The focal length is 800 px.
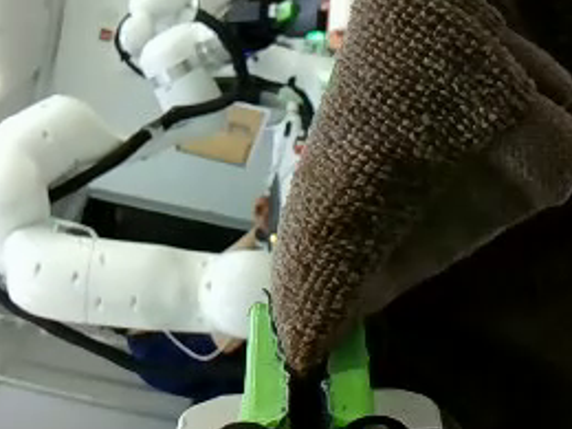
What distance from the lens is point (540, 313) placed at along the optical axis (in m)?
0.145

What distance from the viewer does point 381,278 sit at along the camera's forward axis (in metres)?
0.122

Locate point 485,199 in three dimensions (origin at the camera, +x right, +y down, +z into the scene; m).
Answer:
(0.030, -0.002, 0.118)

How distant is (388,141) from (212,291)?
0.907 m

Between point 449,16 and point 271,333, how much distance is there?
0.058m

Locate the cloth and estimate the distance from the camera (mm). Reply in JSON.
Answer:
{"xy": [542, 183], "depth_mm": 118}

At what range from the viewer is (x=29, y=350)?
466.8 centimetres

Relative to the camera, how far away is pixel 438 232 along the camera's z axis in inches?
4.74

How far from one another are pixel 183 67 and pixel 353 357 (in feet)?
3.764

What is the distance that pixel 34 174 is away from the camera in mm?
1082

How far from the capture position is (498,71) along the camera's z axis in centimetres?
11.0

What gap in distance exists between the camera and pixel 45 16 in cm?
559.1

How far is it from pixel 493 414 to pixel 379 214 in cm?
5.7

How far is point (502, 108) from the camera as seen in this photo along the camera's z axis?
0.364 ft

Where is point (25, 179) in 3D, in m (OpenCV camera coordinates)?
(-0.360, -0.043, 1.072)
